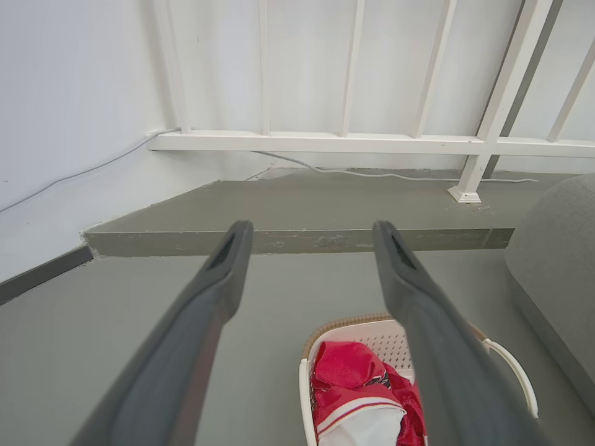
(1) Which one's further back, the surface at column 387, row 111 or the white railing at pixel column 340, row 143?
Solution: The surface at column 387, row 111
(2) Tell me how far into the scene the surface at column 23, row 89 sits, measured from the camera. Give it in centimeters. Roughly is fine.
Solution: 50 centimeters
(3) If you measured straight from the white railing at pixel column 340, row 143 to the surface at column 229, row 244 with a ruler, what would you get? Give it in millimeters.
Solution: 691 millimeters
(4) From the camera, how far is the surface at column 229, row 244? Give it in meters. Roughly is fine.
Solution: 0.10 meters
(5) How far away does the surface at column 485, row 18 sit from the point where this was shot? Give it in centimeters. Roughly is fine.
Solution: 81 centimeters
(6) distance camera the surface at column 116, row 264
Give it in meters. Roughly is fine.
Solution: 0.72 meters
